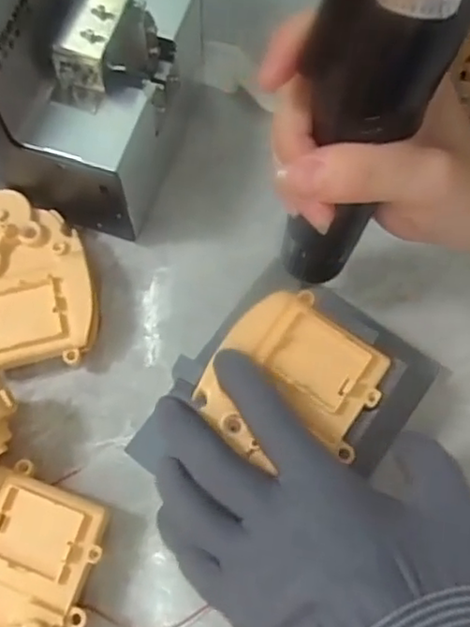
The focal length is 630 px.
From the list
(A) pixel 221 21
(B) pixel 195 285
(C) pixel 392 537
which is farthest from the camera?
(A) pixel 221 21

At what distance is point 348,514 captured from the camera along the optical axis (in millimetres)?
250

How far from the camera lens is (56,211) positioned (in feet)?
1.16

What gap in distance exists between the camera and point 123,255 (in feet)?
1.23

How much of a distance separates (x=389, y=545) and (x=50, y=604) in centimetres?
15.7

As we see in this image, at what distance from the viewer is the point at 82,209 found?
1.166 ft

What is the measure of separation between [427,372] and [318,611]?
162 mm

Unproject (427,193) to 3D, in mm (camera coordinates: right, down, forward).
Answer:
(67, -42, 229)

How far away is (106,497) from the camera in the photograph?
33.1 cm

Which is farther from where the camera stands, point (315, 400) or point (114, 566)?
point (114, 566)

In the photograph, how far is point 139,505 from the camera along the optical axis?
33.0 centimetres

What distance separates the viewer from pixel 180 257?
37.8 centimetres

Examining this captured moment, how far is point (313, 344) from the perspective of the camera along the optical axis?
29.9 cm

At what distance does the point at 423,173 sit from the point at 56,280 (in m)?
0.20

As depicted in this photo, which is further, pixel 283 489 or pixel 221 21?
pixel 221 21

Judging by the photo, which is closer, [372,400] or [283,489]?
[283,489]

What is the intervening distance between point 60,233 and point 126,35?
0.364ft

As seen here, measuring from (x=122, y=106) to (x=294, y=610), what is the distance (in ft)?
0.80

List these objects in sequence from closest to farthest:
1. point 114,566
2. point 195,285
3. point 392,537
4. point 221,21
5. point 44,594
point 392,537, point 44,594, point 114,566, point 195,285, point 221,21

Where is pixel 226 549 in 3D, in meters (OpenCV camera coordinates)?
(-0.005, 0.094, 0.257)

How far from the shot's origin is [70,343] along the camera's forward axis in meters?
0.33

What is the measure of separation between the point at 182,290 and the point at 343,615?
0.644 ft

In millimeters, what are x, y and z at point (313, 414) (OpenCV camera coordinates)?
(34, 45, 290)
